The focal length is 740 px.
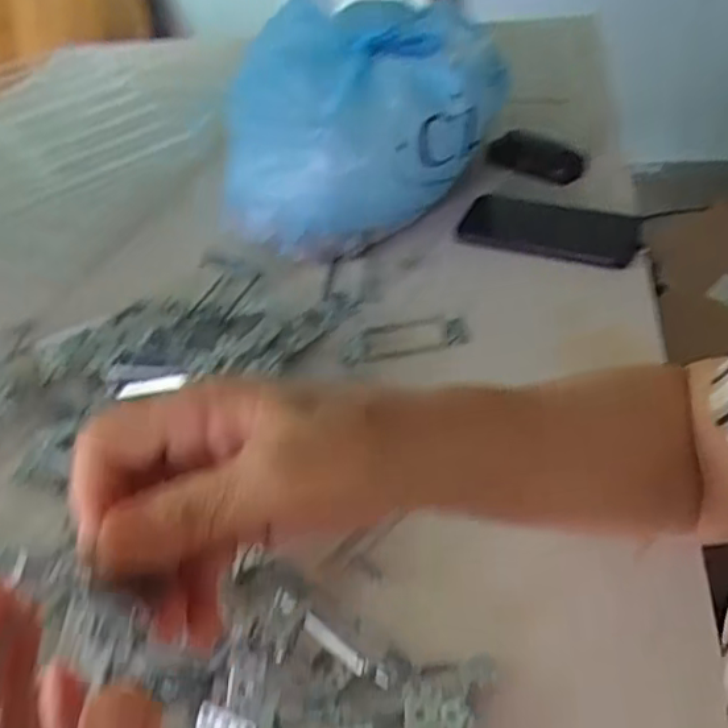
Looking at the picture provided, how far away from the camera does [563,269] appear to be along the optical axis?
26.46 inches

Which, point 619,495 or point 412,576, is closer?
point 619,495

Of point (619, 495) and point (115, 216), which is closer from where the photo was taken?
point (619, 495)

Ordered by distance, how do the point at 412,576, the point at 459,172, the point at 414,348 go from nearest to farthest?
the point at 412,576, the point at 414,348, the point at 459,172

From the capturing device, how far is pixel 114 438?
27.5cm

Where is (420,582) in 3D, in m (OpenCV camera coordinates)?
(0.036, 0.140, 0.471)

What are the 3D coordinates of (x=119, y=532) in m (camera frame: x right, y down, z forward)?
(-0.085, 0.059, 0.257)

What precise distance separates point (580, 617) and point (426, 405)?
24.2 cm

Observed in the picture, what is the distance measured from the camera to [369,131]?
63.8 centimetres

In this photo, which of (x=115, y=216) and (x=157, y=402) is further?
(x=115, y=216)

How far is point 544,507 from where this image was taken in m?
0.37

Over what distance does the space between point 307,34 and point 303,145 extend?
15.0 centimetres

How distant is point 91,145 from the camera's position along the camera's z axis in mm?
838

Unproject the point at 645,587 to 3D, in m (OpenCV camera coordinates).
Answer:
(0.181, 0.144, 0.469)

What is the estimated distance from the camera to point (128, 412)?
28.3 centimetres

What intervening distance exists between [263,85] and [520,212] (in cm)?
28.7

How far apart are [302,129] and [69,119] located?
36.7 cm

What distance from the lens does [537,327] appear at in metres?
0.63

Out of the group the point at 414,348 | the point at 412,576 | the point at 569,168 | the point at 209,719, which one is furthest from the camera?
the point at 569,168

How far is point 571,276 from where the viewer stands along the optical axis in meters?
0.66

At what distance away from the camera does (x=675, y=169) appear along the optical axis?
65.89 inches

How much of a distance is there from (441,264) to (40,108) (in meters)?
0.55

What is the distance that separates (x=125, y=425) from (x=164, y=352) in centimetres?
35.9
